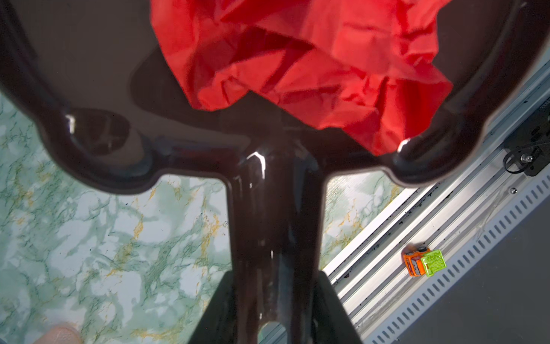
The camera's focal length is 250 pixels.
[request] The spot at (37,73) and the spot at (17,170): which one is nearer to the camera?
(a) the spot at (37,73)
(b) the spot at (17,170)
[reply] a
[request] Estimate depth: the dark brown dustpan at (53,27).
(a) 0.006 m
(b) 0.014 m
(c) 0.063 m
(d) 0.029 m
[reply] c
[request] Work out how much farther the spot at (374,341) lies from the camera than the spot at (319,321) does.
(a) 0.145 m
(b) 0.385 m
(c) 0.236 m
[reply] b
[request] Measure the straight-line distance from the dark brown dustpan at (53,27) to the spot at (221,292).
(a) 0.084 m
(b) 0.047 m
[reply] a
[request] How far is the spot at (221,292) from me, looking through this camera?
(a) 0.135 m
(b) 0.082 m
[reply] b
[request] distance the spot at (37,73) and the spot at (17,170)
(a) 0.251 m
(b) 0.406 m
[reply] b
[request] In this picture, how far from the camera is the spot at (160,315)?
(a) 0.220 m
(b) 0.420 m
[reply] b
